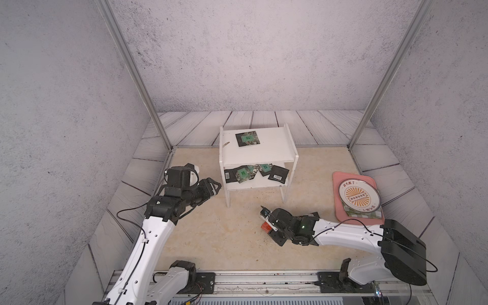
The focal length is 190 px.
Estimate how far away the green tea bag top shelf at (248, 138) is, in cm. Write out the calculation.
Actual span ≈ 8.9 cm
Edge pixels: (237, 140), (258, 137)
Span in pixels = √((258 - 237)² + (140 - 137)²) = 21 px
Depth = focal length · actual span / span in pixels = 190 · 8.9 / 21 = 80.5 cm
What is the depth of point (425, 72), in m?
0.741
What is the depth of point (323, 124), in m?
1.155
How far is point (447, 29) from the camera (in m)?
0.658
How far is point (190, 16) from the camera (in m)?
0.756
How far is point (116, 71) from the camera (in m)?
0.795
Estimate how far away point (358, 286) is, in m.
0.635
